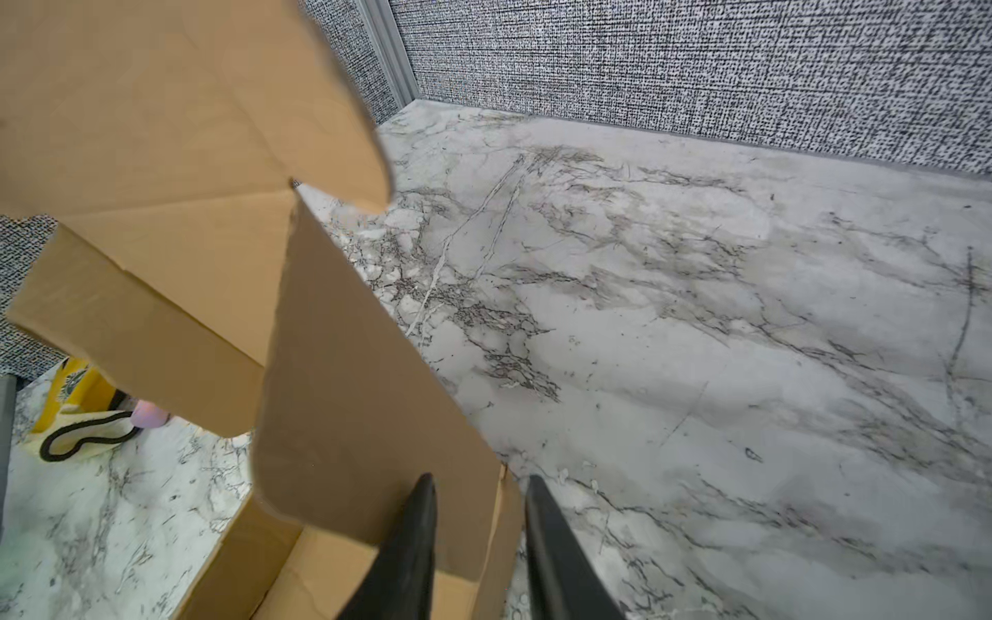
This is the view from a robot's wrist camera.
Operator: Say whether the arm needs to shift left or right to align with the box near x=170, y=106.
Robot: Left, judging by the image.
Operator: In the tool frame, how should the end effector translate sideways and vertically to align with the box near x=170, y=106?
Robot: It's 5.5 cm to the left and 8.8 cm up.
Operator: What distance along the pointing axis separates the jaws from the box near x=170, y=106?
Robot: The box near x=170, y=106: 1.0 cm.
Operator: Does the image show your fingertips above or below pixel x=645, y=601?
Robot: In the image, the fingertips are above pixel x=645, y=601.
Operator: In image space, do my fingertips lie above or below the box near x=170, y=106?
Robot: In the picture, the fingertips are below the box near x=170, y=106.
